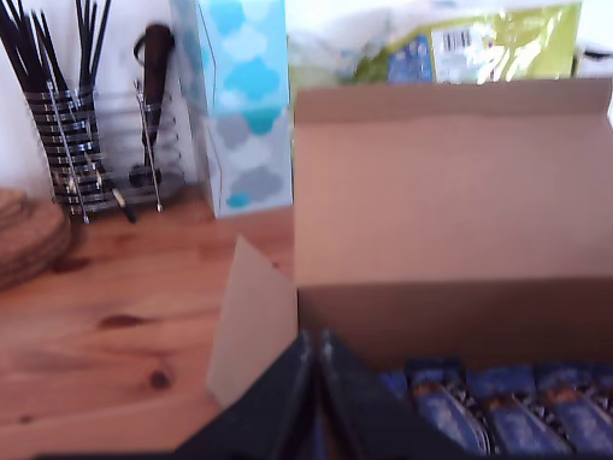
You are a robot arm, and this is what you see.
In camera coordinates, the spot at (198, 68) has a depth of 54 centimeters.
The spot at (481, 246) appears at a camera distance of 34 centimeters.
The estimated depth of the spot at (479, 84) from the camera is 40 centimeters.
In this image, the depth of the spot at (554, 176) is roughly 37 centimeters.
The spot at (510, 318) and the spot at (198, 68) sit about 38 centimeters from each other.
